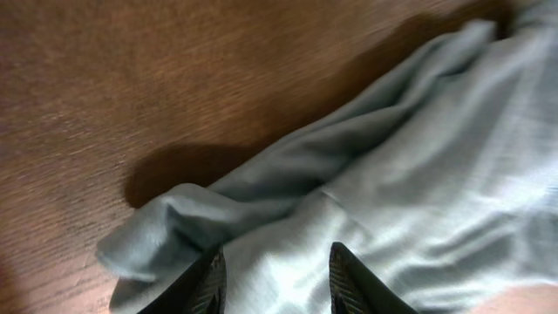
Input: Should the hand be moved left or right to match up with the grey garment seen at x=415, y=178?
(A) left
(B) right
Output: B
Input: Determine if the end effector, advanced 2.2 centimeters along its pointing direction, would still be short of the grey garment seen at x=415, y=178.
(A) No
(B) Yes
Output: B
